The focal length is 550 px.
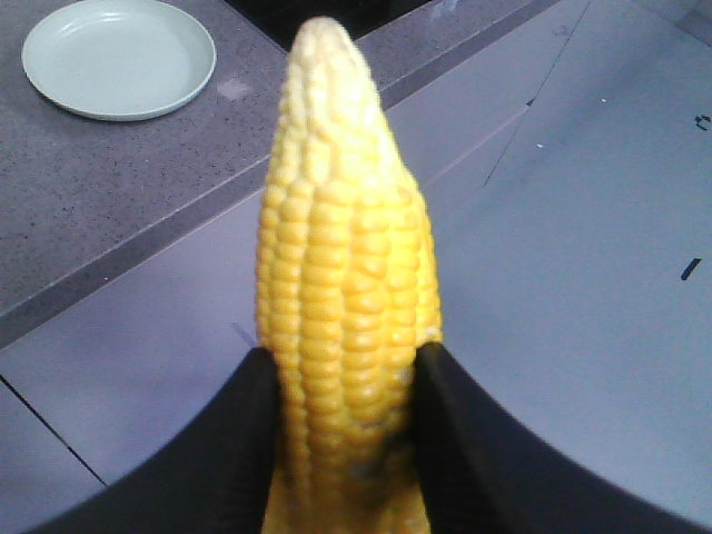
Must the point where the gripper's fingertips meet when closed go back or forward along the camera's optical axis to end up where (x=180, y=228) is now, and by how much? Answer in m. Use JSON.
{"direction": "forward", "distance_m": 0.436}

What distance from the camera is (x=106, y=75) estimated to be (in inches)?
24.06

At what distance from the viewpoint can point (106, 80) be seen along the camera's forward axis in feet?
1.99

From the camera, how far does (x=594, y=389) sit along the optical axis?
4.723ft

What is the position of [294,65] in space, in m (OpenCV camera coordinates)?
(-0.011, -0.037, 0.121)

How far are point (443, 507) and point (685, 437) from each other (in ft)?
5.42

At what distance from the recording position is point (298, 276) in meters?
0.11

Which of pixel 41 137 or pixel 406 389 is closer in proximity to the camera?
pixel 406 389

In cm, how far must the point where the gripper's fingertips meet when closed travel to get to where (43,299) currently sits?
43.7

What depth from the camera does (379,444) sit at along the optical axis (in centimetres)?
8.0

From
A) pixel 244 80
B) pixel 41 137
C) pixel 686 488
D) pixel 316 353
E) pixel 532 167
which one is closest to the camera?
pixel 316 353

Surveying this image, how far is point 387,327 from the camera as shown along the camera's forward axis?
11.0 cm

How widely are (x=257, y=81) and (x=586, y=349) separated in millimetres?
1236

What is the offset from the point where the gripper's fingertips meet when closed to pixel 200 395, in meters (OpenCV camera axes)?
(-0.239, 0.235, 0.809)

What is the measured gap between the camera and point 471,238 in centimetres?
164.6

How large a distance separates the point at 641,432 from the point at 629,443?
5.1 cm

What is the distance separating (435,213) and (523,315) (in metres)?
0.41

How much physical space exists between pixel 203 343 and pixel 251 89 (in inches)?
14.32

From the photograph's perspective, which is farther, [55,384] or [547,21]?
[547,21]

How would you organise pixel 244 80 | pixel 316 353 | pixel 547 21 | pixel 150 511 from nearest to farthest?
pixel 150 511, pixel 316 353, pixel 244 80, pixel 547 21

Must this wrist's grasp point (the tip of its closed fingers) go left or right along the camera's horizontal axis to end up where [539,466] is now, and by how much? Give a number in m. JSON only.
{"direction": "right", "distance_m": 0.026}

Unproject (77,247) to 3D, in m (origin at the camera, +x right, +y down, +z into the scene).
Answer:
(-0.235, 0.010, 0.493)

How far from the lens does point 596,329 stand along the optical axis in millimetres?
1544

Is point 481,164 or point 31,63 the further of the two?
point 481,164

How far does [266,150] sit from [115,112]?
0.15 m

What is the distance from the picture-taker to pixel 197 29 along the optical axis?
2.147 feet

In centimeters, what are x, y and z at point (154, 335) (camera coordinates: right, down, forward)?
(-22.6, 11.8, 66.5)
